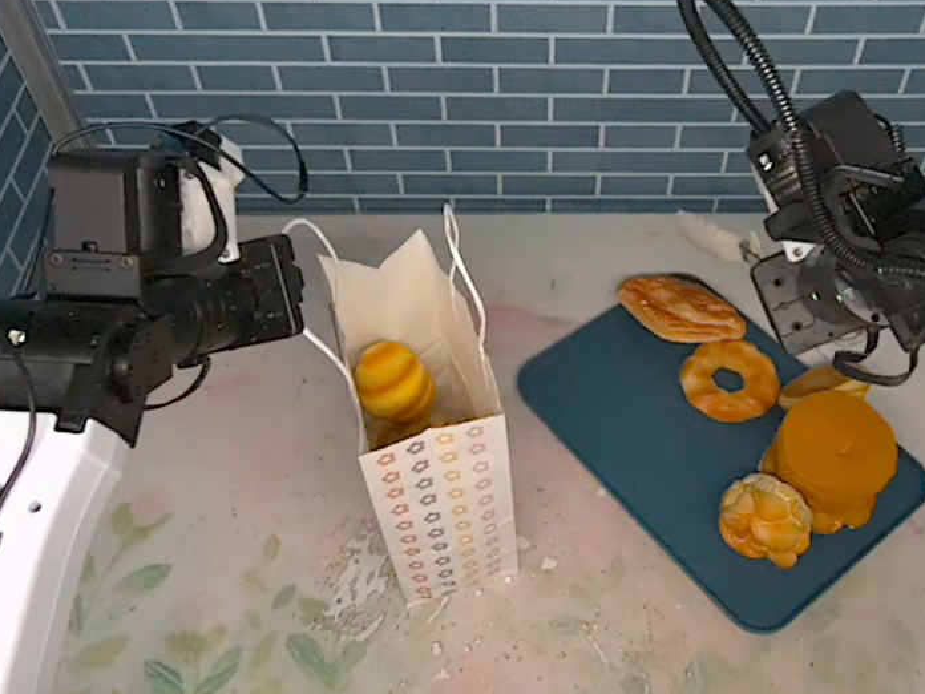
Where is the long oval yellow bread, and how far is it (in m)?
(395, 391), 0.897 m
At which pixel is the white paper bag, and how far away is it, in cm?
(431, 435), 72.9 cm
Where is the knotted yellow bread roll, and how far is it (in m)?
(764, 516), 0.893 m
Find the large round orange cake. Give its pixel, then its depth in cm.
(839, 450), 92.3 cm
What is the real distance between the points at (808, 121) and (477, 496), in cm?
42.2
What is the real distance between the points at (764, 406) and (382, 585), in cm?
43.3
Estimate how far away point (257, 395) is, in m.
1.086
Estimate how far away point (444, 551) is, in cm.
83.5
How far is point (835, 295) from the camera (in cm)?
54.0
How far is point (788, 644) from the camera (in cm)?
89.5
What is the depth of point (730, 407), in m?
1.029
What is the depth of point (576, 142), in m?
1.204
